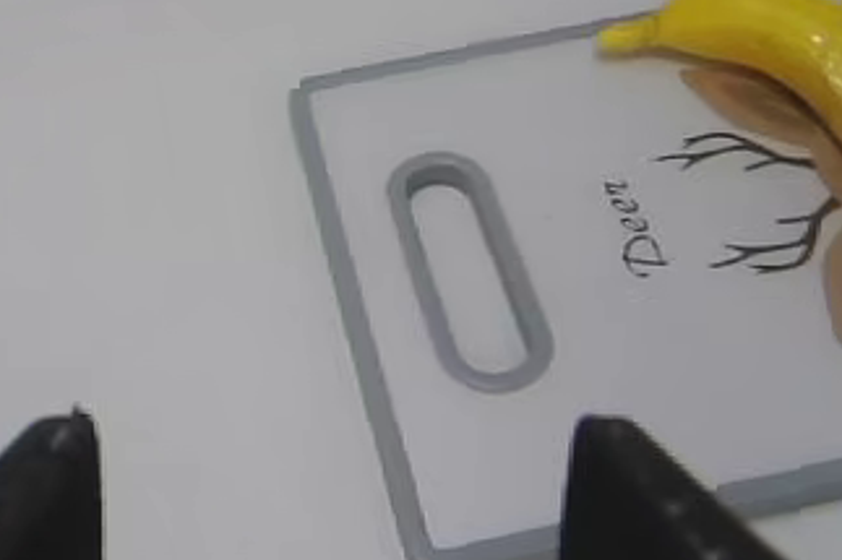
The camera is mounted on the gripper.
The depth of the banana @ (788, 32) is 496 millimeters.
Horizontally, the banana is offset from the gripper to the right.
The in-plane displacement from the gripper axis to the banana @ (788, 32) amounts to 181 millimeters right and 49 millimeters down.
